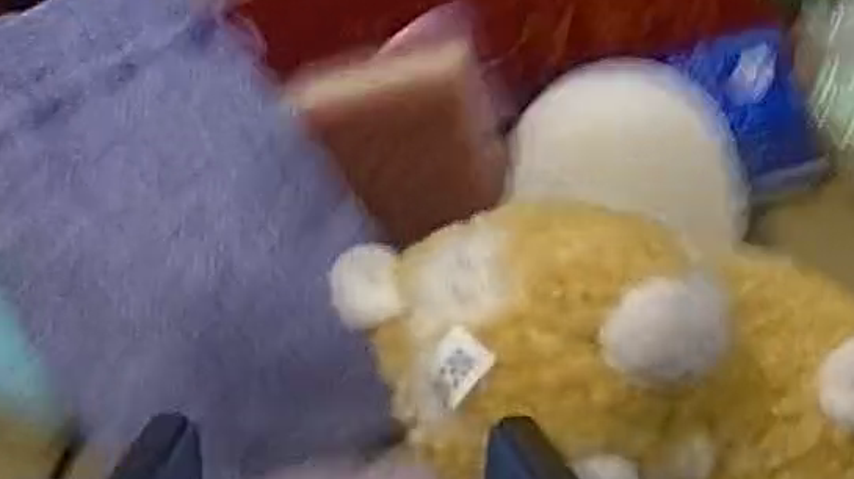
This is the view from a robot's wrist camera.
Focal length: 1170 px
Query: If the plush toy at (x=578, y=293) were slid sideways to the nearer side edge of the photo, which edge would it reach, left or right?
Result: right
Query: If a robot mixed up left and right and fetched what it thought was the left one of the small blue packet at (x=745, y=74) and the plush toy in this image, which would it bring, the small blue packet at (x=745, y=74) or the plush toy?
Result: the small blue packet
Query: Suppose the image is mirrored across its horizontal midline. Is the purple cloth at (x=118, y=158) then right or left of centre?
Result: left
